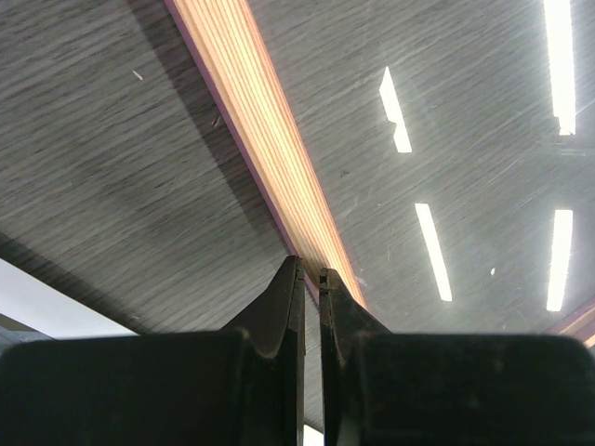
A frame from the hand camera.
As seen in the photo, which lies farther from the camera: point [138, 196] or point [390, 247]? Point [390, 247] sits farther back.
Measure the straight-line distance from point [229, 186] to point [138, 196]. 3 centimetres or so.
Which is farther out, point [379, 188] or point [396, 321]? Point [396, 321] is deeper.
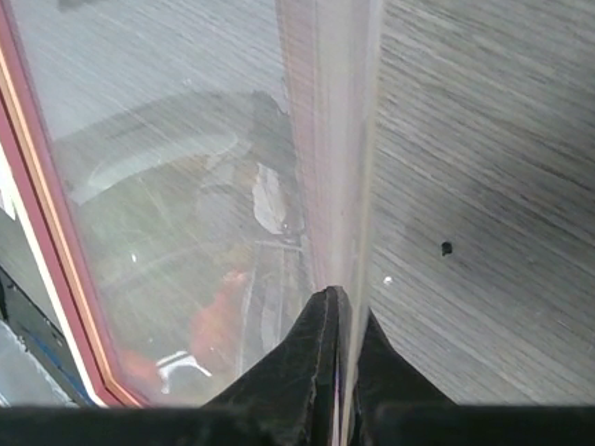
As seen in the photo, which lies farther from the camera: point [68, 332] or point [329, 117]? Point [68, 332] sits farther back.
Measure the straight-line distance from point [245, 59] to point [68, 332]. 27 centimetres or so.
Which is farther out, point [390, 211] or point [8, 52]? Point [8, 52] is deeper.
